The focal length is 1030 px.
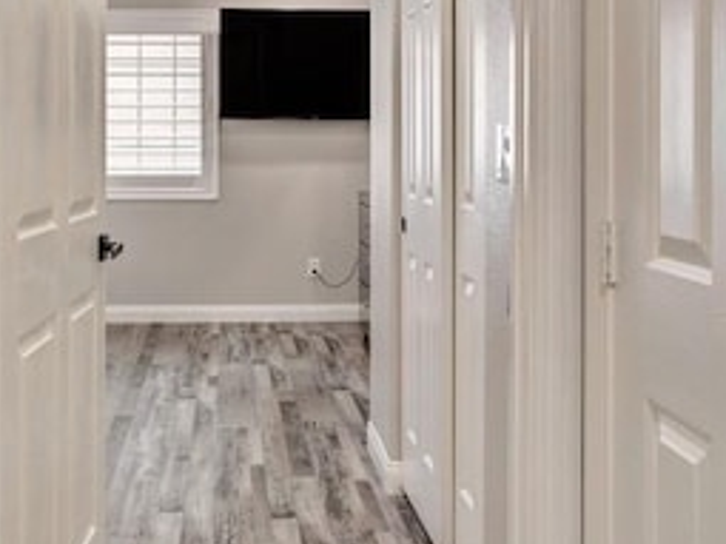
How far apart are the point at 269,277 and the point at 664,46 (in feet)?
20.2

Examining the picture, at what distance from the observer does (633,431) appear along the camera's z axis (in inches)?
61.8

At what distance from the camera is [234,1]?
23.4ft

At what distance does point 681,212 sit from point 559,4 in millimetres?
425

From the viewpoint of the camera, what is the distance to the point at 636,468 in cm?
156

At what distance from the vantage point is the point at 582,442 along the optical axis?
5.62 ft

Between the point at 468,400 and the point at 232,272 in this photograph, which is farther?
the point at 232,272

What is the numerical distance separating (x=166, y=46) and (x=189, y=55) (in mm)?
175

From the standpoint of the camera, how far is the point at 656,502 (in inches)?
58.8

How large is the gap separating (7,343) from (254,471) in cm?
231

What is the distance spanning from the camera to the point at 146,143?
23.7 ft

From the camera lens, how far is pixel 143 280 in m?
7.31

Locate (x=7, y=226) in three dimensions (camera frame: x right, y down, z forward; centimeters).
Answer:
(-62, -8, 174)

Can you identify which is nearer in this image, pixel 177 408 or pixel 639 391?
pixel 639 391

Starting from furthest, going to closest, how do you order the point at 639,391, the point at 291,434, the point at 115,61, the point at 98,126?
the point at 115,61, the point at 291,434, the point at 98,126, the point at 639,391

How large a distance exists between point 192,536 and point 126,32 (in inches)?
185

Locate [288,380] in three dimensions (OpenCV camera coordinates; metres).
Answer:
(-0.41, 0.56, 5.61)

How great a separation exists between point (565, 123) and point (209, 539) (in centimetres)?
210

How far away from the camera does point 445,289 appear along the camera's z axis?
121 inches

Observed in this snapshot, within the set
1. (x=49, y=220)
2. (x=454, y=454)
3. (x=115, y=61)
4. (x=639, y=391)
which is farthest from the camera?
(x=115, y=61)

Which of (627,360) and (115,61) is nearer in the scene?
(627,360)

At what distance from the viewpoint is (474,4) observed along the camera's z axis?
2.78m

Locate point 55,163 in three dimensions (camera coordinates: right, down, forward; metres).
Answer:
(-0.64, -0.22, 2.08)
